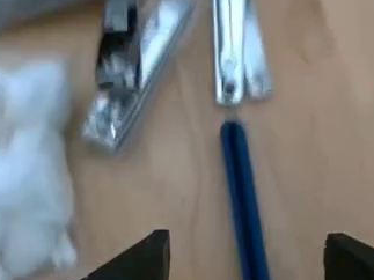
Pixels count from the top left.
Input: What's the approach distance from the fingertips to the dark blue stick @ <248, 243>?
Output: 2.9 cm.
